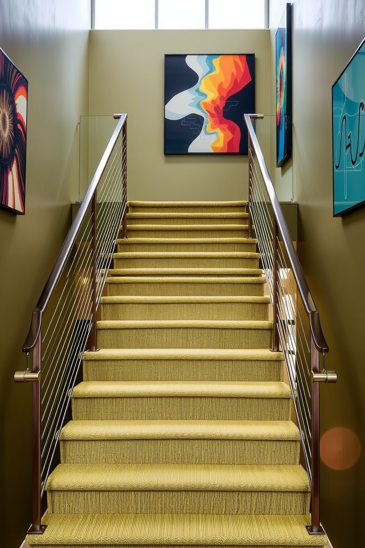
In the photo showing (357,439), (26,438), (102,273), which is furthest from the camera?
(102,273)

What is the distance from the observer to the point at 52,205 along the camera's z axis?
11.2 feet

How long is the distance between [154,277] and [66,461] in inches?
59.5

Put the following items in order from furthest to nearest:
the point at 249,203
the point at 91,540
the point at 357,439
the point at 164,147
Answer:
the point at 164,147 > the point at 249,203 > the point at 357,439 > the point at 91,540

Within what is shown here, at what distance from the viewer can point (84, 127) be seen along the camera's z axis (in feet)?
14.5

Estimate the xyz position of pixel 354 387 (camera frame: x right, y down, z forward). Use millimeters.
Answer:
(830, 547, 2392)

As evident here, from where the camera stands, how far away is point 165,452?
2.39m

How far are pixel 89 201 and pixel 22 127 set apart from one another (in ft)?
1.77

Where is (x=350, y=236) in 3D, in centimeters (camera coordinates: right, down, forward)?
(84, -19, 247)

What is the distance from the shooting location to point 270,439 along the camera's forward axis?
7.79 ft

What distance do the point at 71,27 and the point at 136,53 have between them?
57.0 inches

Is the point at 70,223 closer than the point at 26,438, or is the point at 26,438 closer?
the point at 26,438

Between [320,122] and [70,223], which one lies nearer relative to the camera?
[320,122]

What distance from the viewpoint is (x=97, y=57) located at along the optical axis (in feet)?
18.9

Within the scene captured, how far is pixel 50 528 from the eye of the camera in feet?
6.72

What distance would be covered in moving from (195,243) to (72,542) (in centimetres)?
249

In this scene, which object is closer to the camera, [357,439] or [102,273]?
[357,439]

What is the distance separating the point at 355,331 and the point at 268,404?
0.60 m

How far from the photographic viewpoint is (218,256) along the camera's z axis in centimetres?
379

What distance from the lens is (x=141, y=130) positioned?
19.0 ft

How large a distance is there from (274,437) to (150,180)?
3978 millimetres

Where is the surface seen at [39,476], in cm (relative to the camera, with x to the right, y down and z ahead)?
(-60, 84, 207)

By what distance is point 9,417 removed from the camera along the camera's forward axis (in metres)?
2.58
